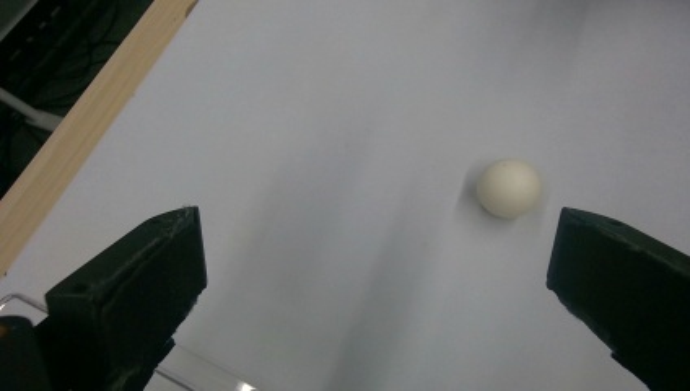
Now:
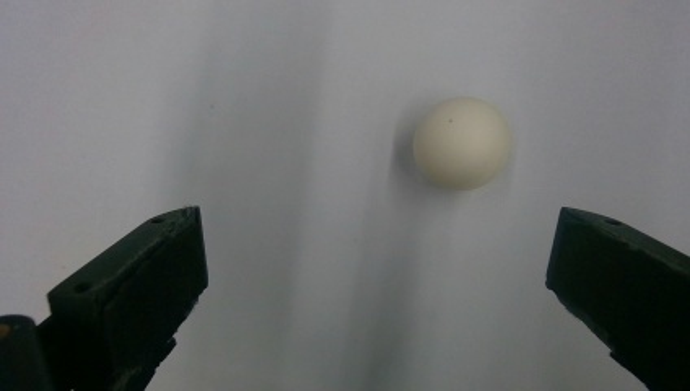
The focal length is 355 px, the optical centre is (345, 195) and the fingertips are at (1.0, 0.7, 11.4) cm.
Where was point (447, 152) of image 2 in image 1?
[497, 186]
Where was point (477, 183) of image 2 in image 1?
[517, 211]
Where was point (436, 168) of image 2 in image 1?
[490, 201]
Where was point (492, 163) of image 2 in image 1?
[529, 201]
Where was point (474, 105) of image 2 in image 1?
[518, 162]
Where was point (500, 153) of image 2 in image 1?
[534, 195]
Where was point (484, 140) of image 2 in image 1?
[523, 183]
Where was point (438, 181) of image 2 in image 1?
[491, 205]
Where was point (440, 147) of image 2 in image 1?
[493, 183]
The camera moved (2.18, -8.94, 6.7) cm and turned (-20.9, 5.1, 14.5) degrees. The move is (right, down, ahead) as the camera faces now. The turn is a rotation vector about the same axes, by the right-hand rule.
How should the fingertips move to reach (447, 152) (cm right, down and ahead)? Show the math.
Same point in image 1: (497, 186)
Lens distortion: small
With the camera's turn undone = (497, 186) rotated by (20.9, -5.1, -14.5) degrees = (449, 15)
Disparity in y = 15 - 152 = -137 px
Pixels from centre = 15 - 195 = -180 px
Depth = (focal length * move down - pixels from centre * move ahead) / disparity = (355 * (-8.94) - (-180) * 6.7) / (-137) = (-3173.7 - (-1206)) / (-137) = -1967.7 / (-137) = 14.4 cm
Right of the camera = (x - centre x) * depth / focal length = (447 - 345) * 14.4 / 355 = 4.1 cm
Down from the camera = (y - centre y) * depth / focal length = (152 - 195) * 14.4 / 355 = -1.7 cm
From the fingertips = (right, down, depth) - fingertips = (4.1, -1.7, 14.4) - (1.0, 0.7, 11.4) = (3.1, -2.4, 3.0) cm
Between the fingers? no
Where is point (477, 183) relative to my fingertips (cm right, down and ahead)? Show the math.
Same point in image 1: (517, 211)
Lens distortion: small
With the camera's turn undone = (517, 211) rotated by (20.9, -5.1, -14.5) degrees = (472, 38)
Disparity in y = 38 - 183 = -145 px
Pixels from centre = 38 - 195 = -157 px
Depth = (focal length * move down - pixels from centre * move ahead) / disparity = (355 * (-8.94) - (-157) * 6.7) / (-145) = (-3173.7 - (-1051.9)) / (-145) = -2121.8 / (-145) = 14.6 cm
Right of the camera = (x - centre x) * depth / focal length = (477 - 345) * 14.6 / 355 = 5.4 cm
Down from the camera = (y - centre y) * depth / focal length = (183 - 195) * 14.6 / 355 = -0.5 cm
From the fingertips = (right, down, depth) - fingertips = (5.4, -0.5, 14.6) - (1.0, 0.7, 11.4) = (4.4, -1.2, 3.2) cm
Between the fingers? no
